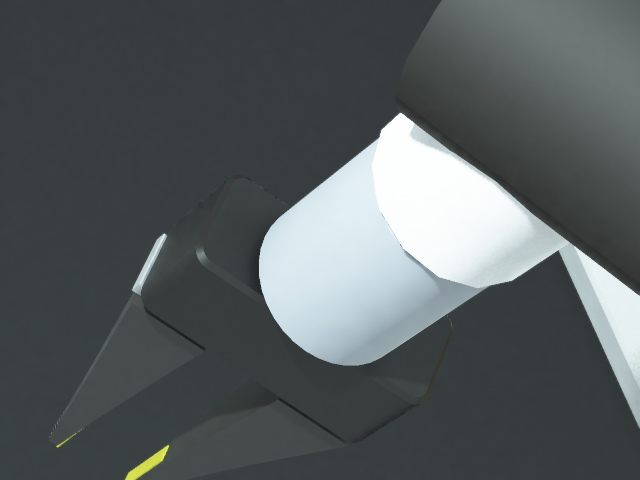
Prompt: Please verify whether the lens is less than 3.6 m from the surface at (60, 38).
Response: Yep

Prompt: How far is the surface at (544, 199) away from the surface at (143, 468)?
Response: Approx. 0.29 m

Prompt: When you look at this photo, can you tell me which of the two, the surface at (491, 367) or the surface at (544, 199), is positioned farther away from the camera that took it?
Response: The surface at (491, 367)

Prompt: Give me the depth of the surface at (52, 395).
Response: Approx. 1.93 m

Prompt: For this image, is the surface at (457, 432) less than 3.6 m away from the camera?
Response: Yep

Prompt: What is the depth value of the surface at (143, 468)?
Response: Approx. 0.89 m

